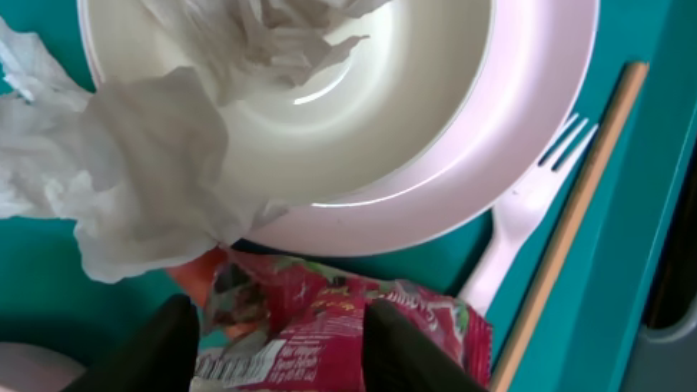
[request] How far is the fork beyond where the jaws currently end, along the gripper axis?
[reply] 9.0 centimeters
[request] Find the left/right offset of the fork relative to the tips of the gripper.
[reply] 10.0 centimeters right
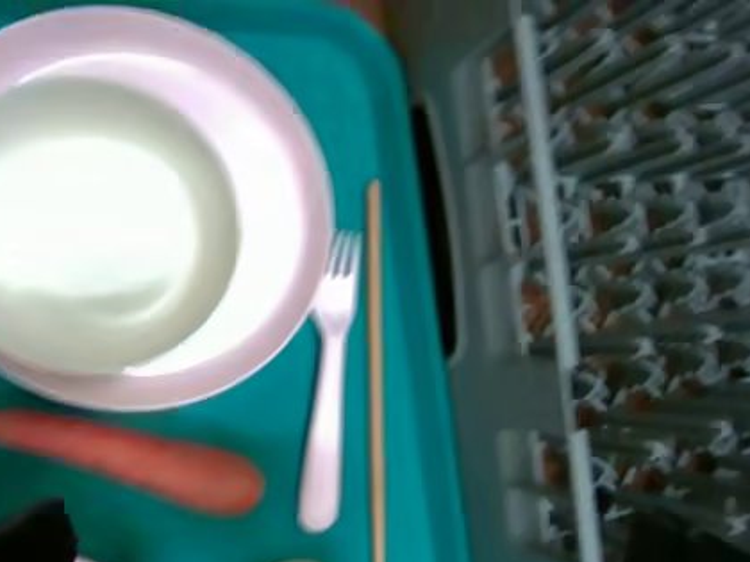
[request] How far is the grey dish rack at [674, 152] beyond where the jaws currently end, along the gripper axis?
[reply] 25.4 centimeters
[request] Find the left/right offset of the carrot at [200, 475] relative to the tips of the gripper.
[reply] 6.8 centimeters left
